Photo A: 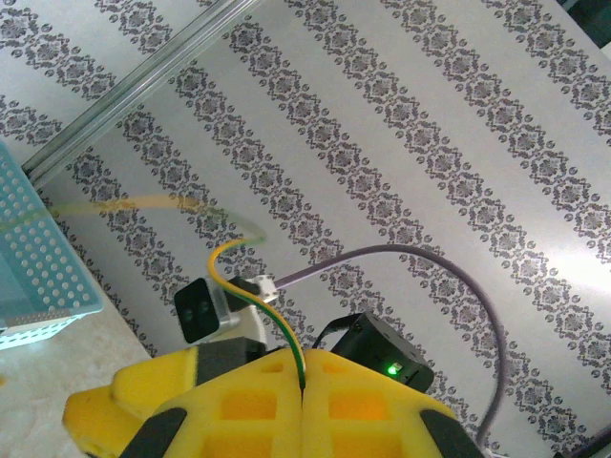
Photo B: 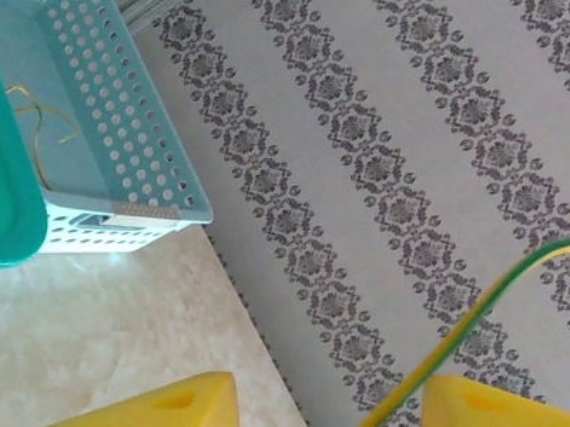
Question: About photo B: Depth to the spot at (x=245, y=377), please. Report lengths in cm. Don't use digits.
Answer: Fifty-seven centimetres

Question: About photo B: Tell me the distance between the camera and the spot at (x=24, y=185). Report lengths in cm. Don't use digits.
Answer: Twenty-six centimetres

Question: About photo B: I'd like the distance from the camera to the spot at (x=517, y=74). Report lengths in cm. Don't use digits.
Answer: Sixty-three centimetres

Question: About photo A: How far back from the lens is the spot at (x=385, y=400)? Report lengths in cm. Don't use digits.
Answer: Seven centimetres

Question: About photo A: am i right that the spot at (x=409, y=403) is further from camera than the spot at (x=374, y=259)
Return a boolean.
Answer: False

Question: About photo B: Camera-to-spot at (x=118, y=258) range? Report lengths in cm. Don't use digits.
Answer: Forty-nine centimetres

